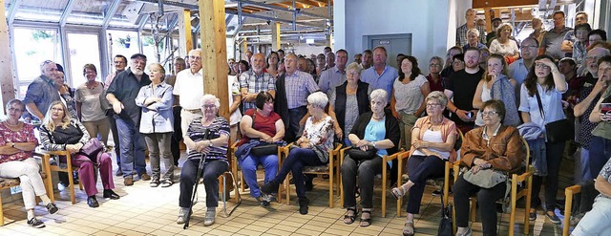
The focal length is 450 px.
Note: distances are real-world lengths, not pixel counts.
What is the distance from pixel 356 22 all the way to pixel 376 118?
326cm

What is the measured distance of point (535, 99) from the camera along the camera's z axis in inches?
139

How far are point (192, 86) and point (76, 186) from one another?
1801mm

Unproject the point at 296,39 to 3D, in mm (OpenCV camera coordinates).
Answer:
(-362, -3122, 17938)

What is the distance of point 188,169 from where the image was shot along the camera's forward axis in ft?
12.6

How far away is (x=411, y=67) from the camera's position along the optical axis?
4.45m

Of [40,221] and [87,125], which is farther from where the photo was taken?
[87,125]

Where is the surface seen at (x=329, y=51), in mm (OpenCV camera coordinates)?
(360, -988, 6652)

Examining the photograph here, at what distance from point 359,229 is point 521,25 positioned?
1433 cm

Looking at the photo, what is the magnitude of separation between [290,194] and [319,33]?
1180 cm

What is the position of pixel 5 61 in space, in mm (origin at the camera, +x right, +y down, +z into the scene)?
(-2991, -561, 4480)

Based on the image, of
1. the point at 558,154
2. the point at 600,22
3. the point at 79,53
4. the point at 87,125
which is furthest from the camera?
the point at 79,53

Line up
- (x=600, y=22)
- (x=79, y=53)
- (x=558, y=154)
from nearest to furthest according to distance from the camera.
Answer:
1. (x=558, y=154)
2. (x=600, y=22)
3. (x=79, y=53)

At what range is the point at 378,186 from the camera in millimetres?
4785

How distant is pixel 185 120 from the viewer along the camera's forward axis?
4648mm

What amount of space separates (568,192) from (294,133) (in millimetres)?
2566

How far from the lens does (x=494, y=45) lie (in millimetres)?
5301

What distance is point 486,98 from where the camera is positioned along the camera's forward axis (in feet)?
12.5

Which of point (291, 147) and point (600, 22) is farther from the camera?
point (600, 22)

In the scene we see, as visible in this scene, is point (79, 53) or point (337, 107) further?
point (79, 53)

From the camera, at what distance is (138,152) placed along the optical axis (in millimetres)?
5137

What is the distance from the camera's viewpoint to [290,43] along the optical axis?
1850 centimetres

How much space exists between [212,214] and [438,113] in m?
2.05
